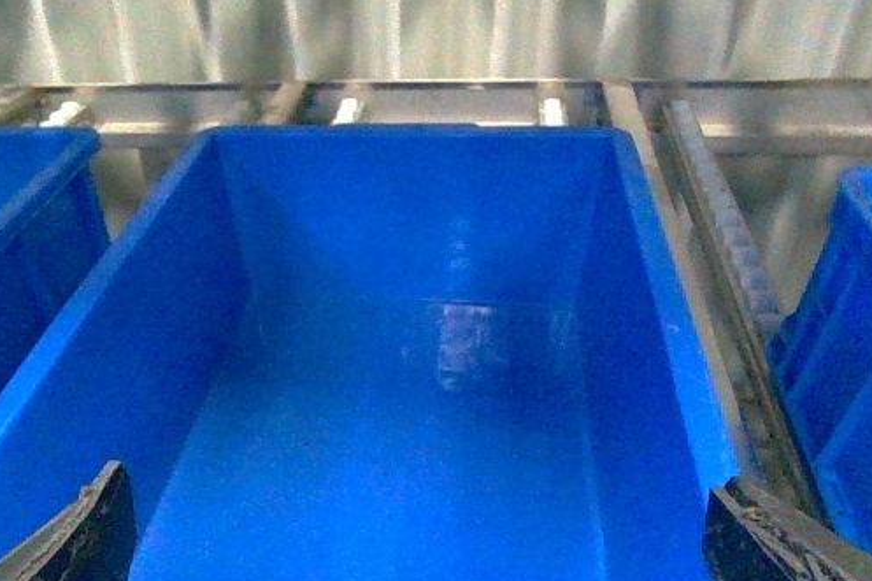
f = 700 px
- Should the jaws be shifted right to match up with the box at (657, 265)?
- yep
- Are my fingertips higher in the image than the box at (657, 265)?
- nope
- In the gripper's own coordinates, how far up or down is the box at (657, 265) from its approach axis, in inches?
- 4.4 inches down
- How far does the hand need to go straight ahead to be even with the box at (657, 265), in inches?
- 13.4 inches
